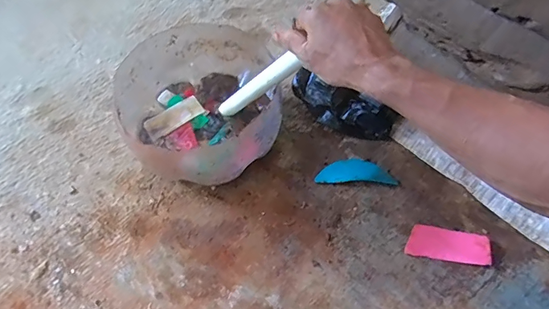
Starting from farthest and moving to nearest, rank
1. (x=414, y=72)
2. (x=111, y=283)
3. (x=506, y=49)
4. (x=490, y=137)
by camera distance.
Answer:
(x=111, y=283)
(x=506, y=49)
(x=414, y=72)
(x=490, y=137)

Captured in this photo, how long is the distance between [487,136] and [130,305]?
1.566ft

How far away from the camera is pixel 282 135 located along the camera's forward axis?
0.69m

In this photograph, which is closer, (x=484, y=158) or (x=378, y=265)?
(x=484, y=158)

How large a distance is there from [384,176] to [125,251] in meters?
0.40

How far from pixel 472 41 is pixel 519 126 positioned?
22.2 cm

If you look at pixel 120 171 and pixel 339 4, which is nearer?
pixel 339 4

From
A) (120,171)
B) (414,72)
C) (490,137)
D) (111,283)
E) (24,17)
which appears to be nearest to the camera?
(490,137)

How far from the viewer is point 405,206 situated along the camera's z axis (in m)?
0.62

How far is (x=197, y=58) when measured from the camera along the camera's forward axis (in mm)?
717

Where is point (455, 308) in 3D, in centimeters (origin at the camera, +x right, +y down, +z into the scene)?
(23.4, 19.9, 53.6)

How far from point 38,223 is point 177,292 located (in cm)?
24.6

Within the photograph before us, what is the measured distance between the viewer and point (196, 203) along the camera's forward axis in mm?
632

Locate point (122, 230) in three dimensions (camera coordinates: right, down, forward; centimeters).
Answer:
(-22.4, 11.2, 61.1)

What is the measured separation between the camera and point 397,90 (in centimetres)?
39.0

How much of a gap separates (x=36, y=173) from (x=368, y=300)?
21.52 inches

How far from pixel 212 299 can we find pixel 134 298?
0.11 metres

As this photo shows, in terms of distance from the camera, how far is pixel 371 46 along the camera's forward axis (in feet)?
1.35

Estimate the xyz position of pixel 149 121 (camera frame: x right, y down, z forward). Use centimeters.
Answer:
(-20.7, -5.4, 68.8)

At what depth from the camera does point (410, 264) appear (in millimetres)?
570

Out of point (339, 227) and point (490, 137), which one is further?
point (339, 227)

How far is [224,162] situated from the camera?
55.6 centimetres

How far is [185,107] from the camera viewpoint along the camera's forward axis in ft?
2.25
